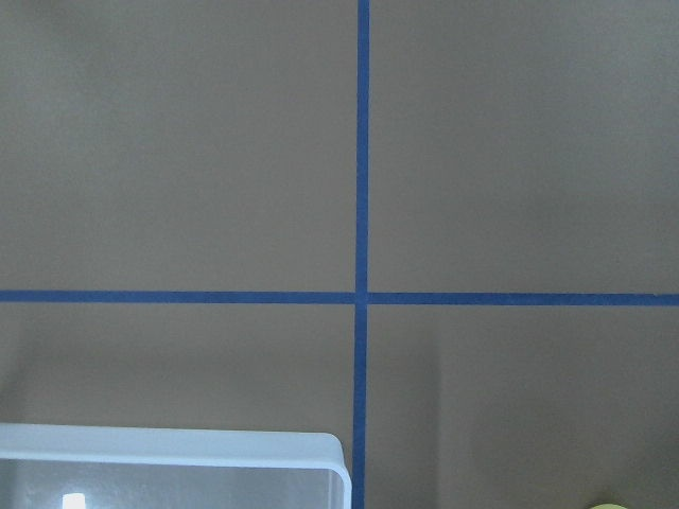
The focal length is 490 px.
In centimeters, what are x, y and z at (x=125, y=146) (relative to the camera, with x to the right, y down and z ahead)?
(-18.1, -9.4, 41.7)

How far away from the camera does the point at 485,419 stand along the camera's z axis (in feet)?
1.266

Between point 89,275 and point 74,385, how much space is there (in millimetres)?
90

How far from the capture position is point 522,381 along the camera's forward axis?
38.8 cm

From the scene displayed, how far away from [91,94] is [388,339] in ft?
1.072

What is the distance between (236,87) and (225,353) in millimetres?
223

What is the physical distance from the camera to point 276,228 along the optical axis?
1.333ft

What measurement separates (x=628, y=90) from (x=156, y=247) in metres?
0.412

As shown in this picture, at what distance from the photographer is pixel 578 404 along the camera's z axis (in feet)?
1.262

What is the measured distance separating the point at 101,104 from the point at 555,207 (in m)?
0.390

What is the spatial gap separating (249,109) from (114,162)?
0.123 meters

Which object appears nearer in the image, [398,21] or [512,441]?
[512,441]

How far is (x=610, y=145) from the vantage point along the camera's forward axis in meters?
0.404

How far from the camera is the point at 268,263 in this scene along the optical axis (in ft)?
1.324

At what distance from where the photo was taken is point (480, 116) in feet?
1.346

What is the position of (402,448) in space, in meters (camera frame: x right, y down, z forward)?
(0.049, 0.149, 0.386)

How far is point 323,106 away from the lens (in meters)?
0.415

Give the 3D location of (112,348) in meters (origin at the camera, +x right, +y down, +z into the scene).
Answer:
(-0.184, 0.074, 0.401)

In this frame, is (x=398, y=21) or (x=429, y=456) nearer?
(x=429, y=456)

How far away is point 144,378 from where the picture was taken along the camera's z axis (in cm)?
39.8

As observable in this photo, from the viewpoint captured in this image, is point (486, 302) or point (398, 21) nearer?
point (486, 302)
